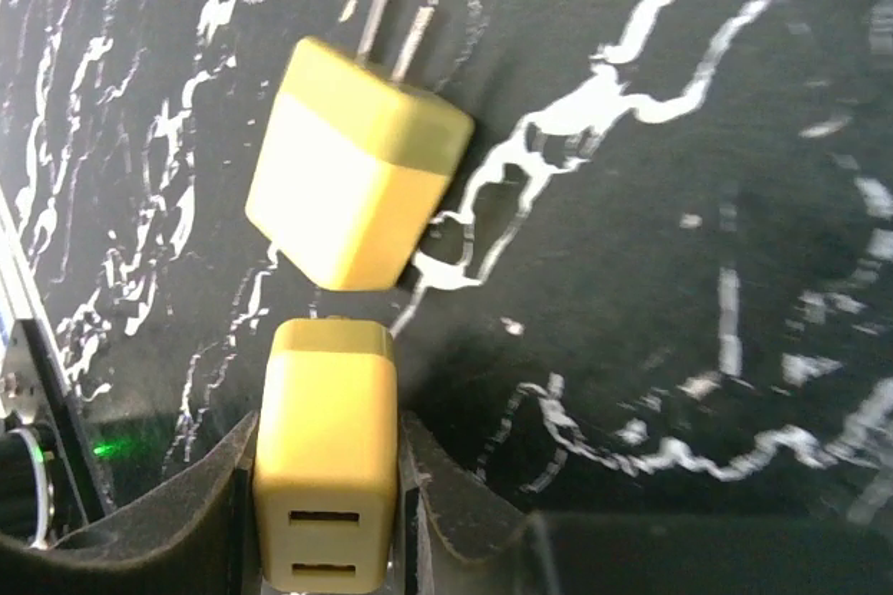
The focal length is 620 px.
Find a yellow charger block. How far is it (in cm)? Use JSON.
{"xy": [326, 452], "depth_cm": 11.5}
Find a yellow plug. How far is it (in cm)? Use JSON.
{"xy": [359, 161], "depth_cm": 12.7}
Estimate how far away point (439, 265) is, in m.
0.146
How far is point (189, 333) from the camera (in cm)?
23.1
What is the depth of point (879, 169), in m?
0.088
